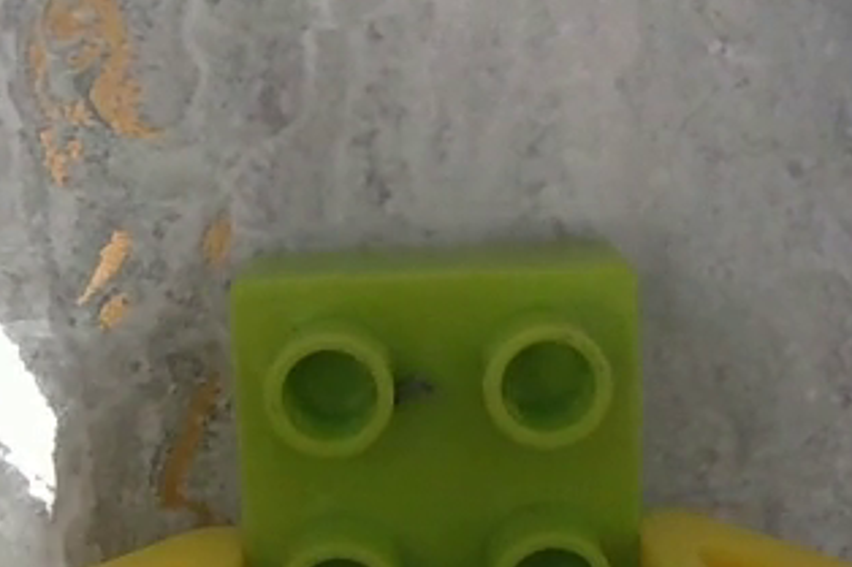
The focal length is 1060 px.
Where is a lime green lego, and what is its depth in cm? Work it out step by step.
Position in the image: (435, 402)
Edges: (246, 542), (637, 528)
Apparent span = √((637 - 246)² + (542 - 528)²) = 391 px
Physical span ≈ 3.1 cm
Depth = focal length · physical span / apparent span = 1060 · 3.1 / 391 = 8.4 cm
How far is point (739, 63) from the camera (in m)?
0.089
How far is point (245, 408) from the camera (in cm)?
8.3
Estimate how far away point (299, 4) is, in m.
0.087
